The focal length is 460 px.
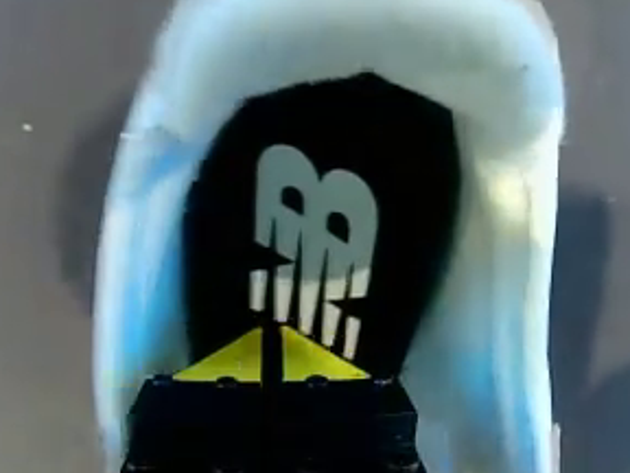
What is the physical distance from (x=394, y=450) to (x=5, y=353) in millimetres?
173

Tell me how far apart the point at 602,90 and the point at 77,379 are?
24.6cm

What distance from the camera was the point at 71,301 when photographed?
16.1 cm

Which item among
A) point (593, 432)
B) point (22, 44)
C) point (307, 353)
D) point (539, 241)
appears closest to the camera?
point (539, 241)

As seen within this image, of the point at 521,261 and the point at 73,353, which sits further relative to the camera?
the point at 73,353

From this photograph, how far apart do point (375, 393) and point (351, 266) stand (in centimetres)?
4.1

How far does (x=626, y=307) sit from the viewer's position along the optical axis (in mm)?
178

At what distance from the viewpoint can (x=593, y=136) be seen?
0.161 meters

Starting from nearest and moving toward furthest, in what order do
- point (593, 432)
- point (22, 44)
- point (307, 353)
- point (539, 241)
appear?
point (539, 241), point (307, 353), point (22, 44), point (593, 432)

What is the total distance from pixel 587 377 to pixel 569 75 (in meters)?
0.134

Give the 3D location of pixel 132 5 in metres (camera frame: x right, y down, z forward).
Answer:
(-0.065, -0.081, 0.141)

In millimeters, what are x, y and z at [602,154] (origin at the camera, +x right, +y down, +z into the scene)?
(120, -28, 163)

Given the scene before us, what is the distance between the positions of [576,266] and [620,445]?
124 mm

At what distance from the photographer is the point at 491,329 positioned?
0.289 ft

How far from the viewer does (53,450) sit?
0.576 ft

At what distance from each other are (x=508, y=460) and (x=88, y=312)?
0.150 meters

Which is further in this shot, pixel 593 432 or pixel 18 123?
pixel 593 432

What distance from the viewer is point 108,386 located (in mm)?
86

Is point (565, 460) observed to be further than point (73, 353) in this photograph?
Yes

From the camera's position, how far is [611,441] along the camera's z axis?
194 millimetres

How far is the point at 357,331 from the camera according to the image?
0.407 ft

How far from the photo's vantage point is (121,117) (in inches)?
5.86

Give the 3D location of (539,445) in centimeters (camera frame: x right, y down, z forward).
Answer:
(4.3, 4.2, 7.6)
